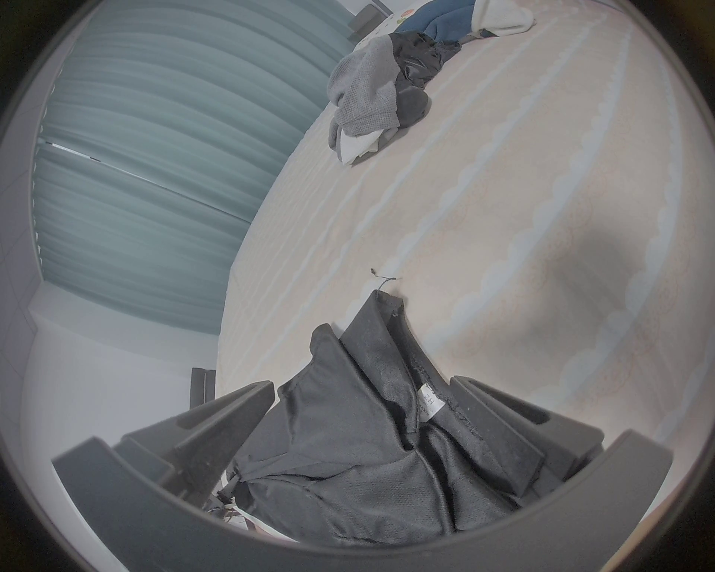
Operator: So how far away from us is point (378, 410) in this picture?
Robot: about 119 mm
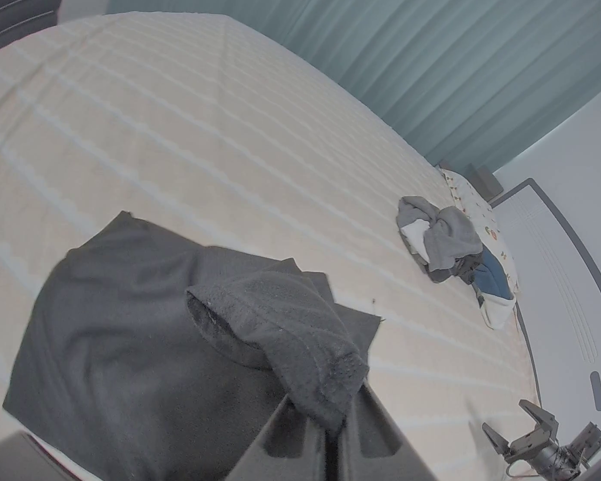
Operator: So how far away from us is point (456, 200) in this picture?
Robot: about 965 mm
